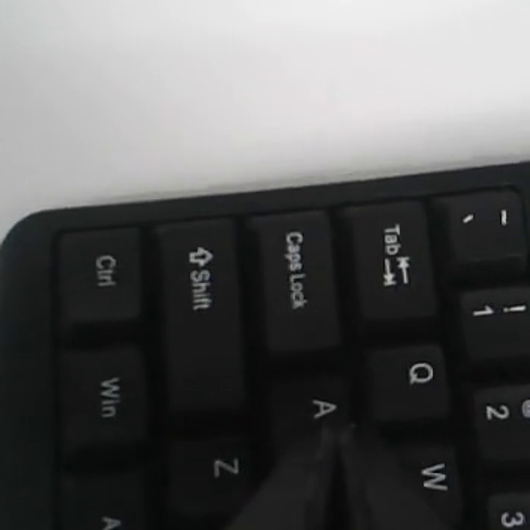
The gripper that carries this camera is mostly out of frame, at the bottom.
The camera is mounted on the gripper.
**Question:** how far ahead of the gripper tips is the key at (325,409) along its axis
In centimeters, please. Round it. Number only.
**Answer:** 2

